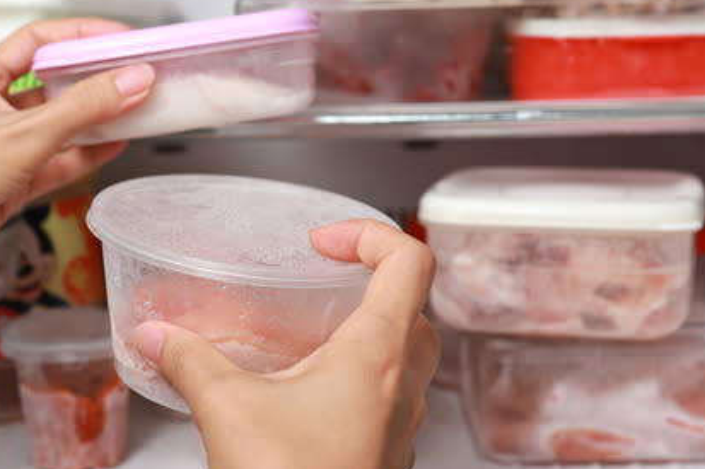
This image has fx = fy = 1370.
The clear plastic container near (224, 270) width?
4.0 inches
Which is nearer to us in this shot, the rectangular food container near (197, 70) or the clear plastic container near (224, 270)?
The clear plastic container
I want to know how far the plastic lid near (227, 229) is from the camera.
22.4 inches
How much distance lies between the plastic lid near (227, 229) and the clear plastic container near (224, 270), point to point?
2.0 inches
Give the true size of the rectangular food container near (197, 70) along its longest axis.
5.0 inches
